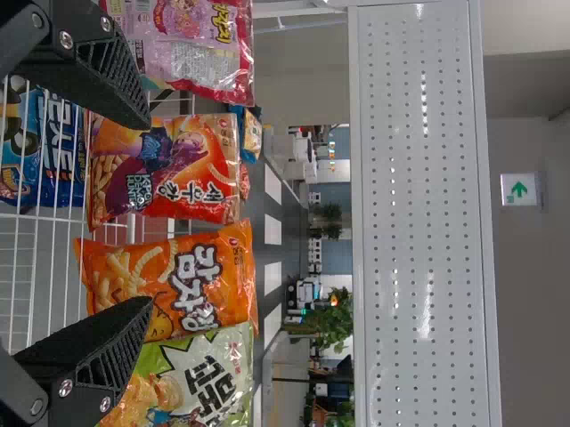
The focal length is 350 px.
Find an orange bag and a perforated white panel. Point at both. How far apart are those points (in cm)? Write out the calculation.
Orange bag: at (169, 276), depth ≈ 44.7 cm
Perforated white panel: at (419, 213), depth ≈ 48.4 cm
Difference in the image plane ≈ 34.1 cm
Depth difference = 48.4 − 44.7 = 3.7 cm
Straight-line distance = √(difference in the image plane² + depth difference²) = √(34.1² + 3.7²) = 34.3 cm
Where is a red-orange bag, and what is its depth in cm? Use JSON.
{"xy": [160, 169], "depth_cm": 44.8}
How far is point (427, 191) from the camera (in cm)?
48.8
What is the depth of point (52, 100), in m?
0.456
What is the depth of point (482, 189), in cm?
47.7
